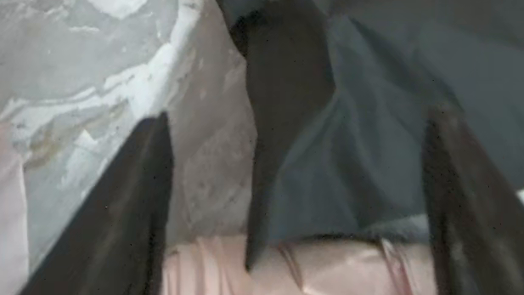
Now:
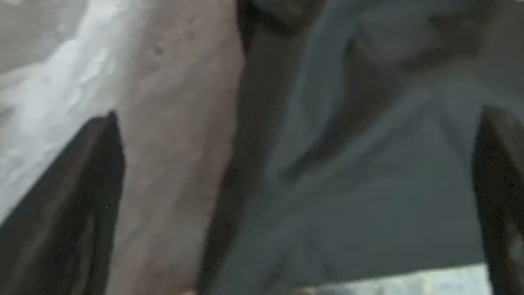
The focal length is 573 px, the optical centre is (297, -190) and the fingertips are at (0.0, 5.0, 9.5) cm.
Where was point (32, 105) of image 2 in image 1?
[142, 97]
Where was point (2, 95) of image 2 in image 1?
[119, 90]
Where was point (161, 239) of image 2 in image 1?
[243, 203]
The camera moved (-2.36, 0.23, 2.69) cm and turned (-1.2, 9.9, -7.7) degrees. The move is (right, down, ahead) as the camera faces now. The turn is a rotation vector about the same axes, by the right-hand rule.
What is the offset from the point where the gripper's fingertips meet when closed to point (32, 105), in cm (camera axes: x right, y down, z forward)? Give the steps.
Match in image 1: (142, 97)
Lens distortion: small, but non-square pixels can throw off triangulation
Estimated depth ≈ 14.6 cm
Right of the camera ≈ -6.8 cm
Down from the camera ≈ 7.0 cm
From the fingertips = (right, down, depth) − fingertips = (-6.8, 7.0, 14.6) − (0.0, 5.0, 9.5) = (-6.8, 2.0, 5.1) cm
Would closing now pinch that exact spot? no
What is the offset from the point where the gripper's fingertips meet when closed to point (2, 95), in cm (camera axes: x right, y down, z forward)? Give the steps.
Match in image 1: (119, 90)
Lens distortion: small, but non-square pixels can throw off triangulation
Estimated depth ≈ 14.4 cm
Right of the camera ≈ -7.4 cm
Down from the camera ≈ 6.7 cm
From the fingertips = (right, down, depth) − fingertips = (-7.4, 6.7, 14.4) − (0.0, 5.0, 9.5) = (-7.4, 1.7, 4.9) cm
Would closing now pinch that exact spot? no
